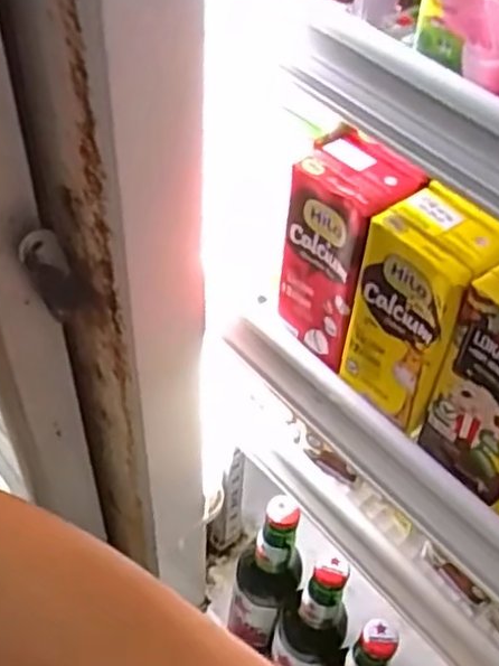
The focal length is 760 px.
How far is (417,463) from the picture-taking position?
36.9cm

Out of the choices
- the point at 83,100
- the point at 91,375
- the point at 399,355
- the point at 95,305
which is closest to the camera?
the point at 83,100

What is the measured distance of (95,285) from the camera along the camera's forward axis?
397 mm

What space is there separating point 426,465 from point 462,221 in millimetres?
120

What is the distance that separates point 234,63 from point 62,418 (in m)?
0.25

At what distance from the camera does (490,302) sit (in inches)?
11.75

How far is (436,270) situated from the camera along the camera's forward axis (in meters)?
0.31

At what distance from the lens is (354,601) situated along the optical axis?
80.9 cm

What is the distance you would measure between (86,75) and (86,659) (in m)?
0.23

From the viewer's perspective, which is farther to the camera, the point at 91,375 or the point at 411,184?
the point at 91,375

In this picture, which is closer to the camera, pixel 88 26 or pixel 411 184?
pixel 88 26

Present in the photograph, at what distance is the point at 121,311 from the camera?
0.40 m

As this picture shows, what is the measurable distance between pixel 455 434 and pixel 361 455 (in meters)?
0.06

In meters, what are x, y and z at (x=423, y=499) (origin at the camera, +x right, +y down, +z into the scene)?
(0.085, 0.082, 0.372)

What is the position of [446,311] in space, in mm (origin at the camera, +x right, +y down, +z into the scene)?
(82, -9, 314)

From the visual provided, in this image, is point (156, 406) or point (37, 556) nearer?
point (37, 556)

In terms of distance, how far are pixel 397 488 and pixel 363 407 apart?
44mm

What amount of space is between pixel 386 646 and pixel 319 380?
0.26 meters

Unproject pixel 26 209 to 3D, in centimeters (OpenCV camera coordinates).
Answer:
(-10.8, -6.0, 36.9)

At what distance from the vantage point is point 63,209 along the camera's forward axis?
0.38 meters

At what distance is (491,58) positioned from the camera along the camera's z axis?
0.846ft

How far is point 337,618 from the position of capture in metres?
0.63

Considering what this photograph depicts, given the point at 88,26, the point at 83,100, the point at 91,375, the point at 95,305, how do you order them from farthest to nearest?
the point at 91,375, the point at 95,305, the point at 83,100, the point at 88,26
